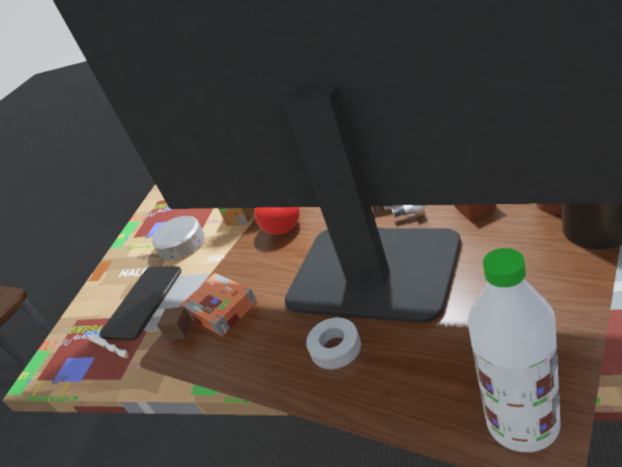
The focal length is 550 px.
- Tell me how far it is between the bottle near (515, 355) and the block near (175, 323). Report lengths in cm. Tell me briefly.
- Somewhere around 47.4 cm.
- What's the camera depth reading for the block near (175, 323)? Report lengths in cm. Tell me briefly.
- 75.4 cm, roughly.
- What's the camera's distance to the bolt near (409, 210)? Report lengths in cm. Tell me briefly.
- Depth: 81.6 cm.
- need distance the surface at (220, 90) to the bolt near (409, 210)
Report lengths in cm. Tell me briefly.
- About 33.3 cm apart.
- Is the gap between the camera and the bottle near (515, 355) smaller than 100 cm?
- Yep
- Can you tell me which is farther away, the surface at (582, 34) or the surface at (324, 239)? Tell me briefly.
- the surface at (324, 239)
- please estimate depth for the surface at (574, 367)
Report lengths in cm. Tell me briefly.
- Close to 56.3 cm.
